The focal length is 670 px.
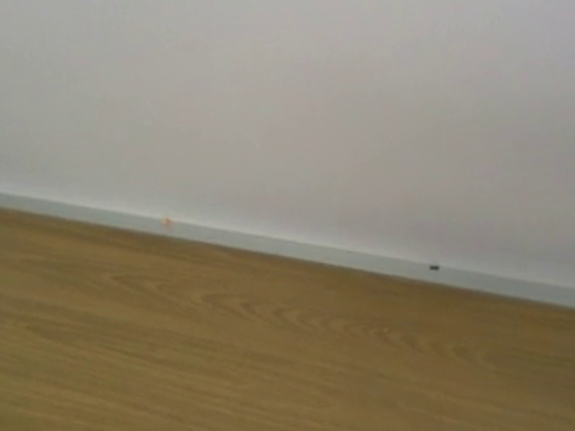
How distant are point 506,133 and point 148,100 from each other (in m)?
0.292

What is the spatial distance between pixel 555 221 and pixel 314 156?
0.651 feet

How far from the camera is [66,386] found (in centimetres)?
52.5

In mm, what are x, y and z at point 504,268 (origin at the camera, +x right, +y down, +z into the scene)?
(189, 47, 574)

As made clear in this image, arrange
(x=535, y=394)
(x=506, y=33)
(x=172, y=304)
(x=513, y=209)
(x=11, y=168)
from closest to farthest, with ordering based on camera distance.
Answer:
(x=506, y=33) → (x=535, y=394) → (x=513, y=209) → (x=172, y=304) → (x=11, y=168)

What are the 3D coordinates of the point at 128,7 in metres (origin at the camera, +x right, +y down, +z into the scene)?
(-0.120, -0.155, 0.517)

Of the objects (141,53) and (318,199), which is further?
(318,199)

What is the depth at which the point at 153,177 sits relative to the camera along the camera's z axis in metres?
0.642

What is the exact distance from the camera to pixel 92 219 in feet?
2.237

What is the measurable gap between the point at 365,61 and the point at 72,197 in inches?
14.53

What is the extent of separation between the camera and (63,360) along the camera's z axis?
0.544m

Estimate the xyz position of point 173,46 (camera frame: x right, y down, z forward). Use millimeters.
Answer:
(-88, -129, 528)

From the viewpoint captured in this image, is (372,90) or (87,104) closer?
(372,90)

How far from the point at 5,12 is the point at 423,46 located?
13.37 inches

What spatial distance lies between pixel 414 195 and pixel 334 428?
0.659ft

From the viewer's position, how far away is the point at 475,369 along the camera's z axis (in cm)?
50.0

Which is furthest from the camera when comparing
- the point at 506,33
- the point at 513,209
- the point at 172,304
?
the point at 172,304

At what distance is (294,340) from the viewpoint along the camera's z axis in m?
0.537

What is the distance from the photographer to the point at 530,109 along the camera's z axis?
467 millimetres

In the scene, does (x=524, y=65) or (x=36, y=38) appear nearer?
(x=524, y=65)

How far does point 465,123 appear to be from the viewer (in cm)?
49.1

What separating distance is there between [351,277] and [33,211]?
349mm

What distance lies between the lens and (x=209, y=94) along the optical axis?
548mm
